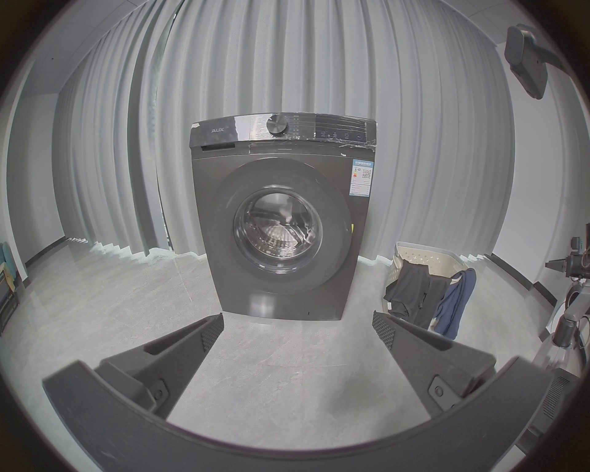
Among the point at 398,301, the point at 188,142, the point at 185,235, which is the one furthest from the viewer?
the point at 185,235

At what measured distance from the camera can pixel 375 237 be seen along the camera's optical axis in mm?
1147

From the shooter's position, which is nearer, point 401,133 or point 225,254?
point 225,254

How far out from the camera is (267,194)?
0.50 metres

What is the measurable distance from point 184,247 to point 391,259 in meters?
1.77

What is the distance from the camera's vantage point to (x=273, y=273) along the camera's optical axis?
0.59 meters

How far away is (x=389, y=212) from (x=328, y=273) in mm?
906

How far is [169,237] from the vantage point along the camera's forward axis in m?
1.19

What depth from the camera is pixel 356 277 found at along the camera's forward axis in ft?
3.45

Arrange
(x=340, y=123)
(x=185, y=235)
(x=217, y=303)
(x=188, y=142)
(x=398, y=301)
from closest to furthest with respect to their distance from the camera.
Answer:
(x=340, y=123)
(x=398, y=301)
(x=217, y=303)
(x=188, y=142)
(x=185, y=235)

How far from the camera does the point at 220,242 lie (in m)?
0.54

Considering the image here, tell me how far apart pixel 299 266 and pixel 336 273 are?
0.15 metres

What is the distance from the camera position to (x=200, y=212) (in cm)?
52.7

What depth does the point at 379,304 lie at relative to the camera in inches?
32.21

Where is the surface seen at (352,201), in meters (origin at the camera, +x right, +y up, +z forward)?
(0.184, 0.108, 0.484)

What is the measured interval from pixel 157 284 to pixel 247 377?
2.927ft

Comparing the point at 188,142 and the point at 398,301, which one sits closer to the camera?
the point at 398,301

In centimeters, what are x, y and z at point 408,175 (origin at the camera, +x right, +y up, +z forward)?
(81.3, 43.2, 95.2)

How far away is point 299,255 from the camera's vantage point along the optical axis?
59.3 centimetres

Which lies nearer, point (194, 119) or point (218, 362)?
point (218, 362)

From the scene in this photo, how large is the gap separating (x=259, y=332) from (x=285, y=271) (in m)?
0.35

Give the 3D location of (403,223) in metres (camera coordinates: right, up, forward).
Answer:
(0.828, 0.088, 1.075)

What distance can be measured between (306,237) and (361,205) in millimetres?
214
